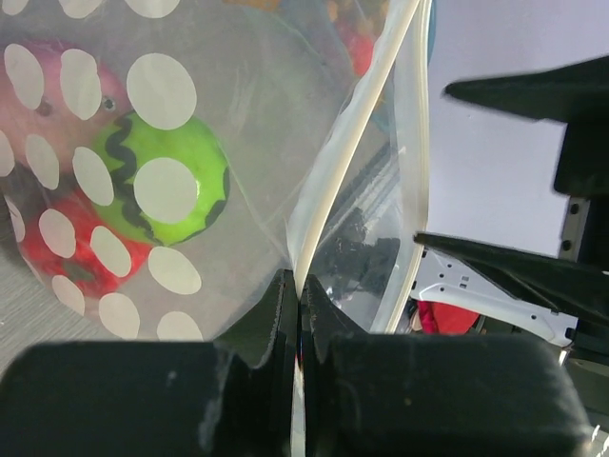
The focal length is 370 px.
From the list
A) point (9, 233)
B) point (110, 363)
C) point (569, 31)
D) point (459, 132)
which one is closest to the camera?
point (110, 363)

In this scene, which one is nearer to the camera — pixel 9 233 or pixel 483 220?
pixel 9 233

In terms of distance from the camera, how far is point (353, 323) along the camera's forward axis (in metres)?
0.090

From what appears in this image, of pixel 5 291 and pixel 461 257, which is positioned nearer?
pixel 461 257

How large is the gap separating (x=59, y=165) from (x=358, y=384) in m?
0.167

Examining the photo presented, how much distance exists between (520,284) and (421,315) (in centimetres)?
86.0

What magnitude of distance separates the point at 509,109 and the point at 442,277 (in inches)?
13.41

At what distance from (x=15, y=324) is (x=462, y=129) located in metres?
0.707

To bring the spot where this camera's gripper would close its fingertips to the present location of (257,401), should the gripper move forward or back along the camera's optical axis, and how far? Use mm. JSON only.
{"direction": "back", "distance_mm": 99}

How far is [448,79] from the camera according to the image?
0.647 metres

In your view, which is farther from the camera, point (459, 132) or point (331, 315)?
point (459, 132)

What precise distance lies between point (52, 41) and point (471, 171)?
729mm

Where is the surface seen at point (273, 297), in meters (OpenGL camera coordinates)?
(-0.009, -0.019, -0.109)

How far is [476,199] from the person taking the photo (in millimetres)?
760

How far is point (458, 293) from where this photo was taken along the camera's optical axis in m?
0.482

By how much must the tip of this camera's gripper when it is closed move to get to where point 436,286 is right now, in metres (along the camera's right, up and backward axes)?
(0.177, -0.055, -0.347)

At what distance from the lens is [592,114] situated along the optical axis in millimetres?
181

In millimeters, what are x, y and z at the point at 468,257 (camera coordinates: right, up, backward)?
(74, -12, -169)

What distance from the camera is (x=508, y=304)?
17.84 inches

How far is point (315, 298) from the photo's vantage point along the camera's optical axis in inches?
4.24

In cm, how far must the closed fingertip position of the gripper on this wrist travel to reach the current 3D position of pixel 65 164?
10.6

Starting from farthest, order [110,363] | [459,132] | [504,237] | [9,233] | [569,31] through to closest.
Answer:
[504,237]
[459,132]
[569,31]
[9,233]
[110,363]

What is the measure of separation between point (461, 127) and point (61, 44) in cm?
68.2

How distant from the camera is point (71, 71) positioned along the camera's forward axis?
141mm

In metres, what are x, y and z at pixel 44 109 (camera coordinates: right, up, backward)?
(-0.105, 0.049, -0.148)

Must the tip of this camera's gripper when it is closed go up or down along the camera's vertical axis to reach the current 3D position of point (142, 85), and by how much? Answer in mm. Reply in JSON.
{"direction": "up", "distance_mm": 72}

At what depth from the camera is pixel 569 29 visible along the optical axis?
51.7cm
